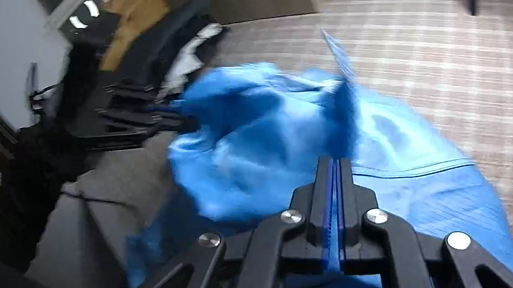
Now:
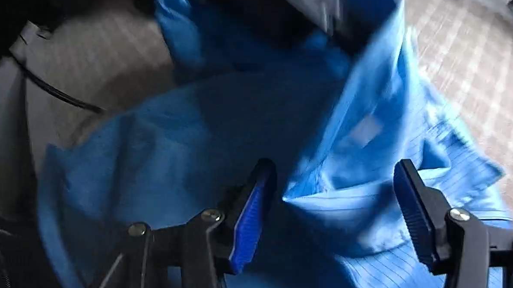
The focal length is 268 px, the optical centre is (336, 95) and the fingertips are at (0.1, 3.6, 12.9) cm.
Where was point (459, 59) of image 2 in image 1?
[404, 42]
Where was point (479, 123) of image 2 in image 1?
[433, 87]
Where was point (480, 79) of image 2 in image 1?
[428, 49]
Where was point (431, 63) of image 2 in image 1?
[380, 59]
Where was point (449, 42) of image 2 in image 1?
[392, 32]
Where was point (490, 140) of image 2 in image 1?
[450, 95]
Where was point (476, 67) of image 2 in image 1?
[421, 40]
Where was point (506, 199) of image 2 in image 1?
[479, 139]
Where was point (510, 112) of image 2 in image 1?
[464, 62]
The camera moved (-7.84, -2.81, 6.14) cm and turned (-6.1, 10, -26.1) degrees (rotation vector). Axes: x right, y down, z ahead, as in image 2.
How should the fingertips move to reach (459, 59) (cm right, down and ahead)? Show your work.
In image 1: (404, 42)
Lens distortion: too large to triangulate
Depth ~ 27.6 cm
Right of the camera ~ 13.7 cm
Down from the camera ~ -4.0 cm
From the fingertips = (right, down, depth) - fingertips = (13.7, -4.0, 27.6) - (0.1, 3.6, 12.9) = (13.6, -7.6, 14.7) cm
Between the fingers? no
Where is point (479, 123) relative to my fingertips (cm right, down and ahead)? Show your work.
In image 1: (433, 87)
Lens distortion: too large to triangulate
Depth ~ 23.0 cm
Right of the camera ~ 13.7 cm
Down from the camera ~ 2.8 cm
From the fingertips = (right, down, depth) - fingertips = (13.7, 2.8, 23.0) - (0.1, 3.6, 12.9) = (13.6, -0.8, 10.1) cm
Between the fingers? no
